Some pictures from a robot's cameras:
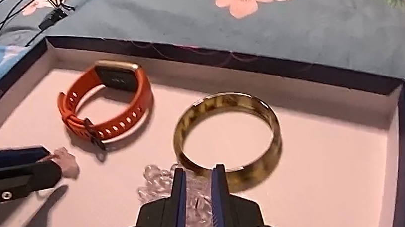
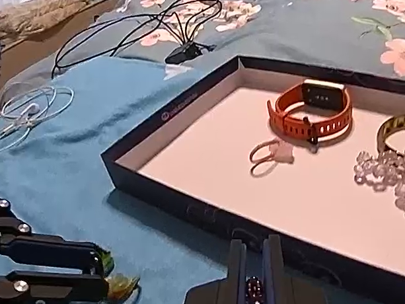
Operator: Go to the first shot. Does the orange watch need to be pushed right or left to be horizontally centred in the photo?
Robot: right
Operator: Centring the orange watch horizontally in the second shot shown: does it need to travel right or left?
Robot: left
